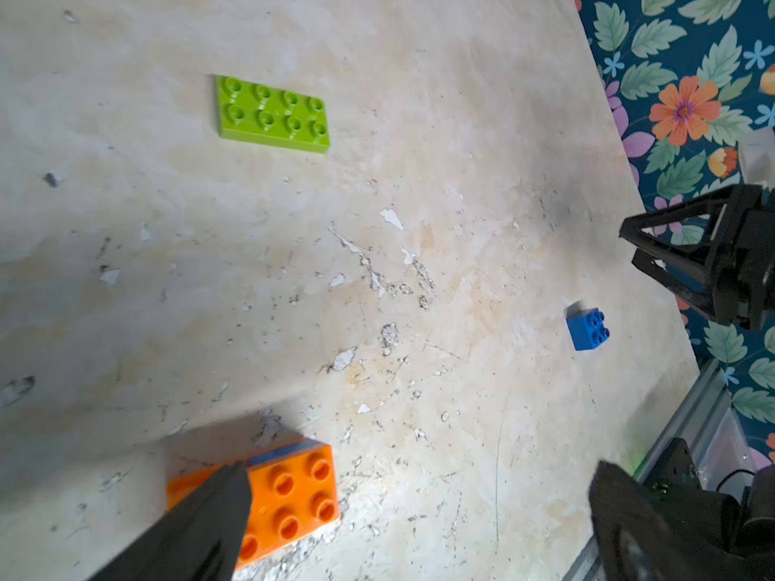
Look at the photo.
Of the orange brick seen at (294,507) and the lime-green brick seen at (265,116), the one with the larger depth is the lime-green brick.
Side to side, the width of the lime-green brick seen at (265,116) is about 3.3 cm.
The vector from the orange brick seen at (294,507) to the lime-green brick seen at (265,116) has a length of 19.4 cm.
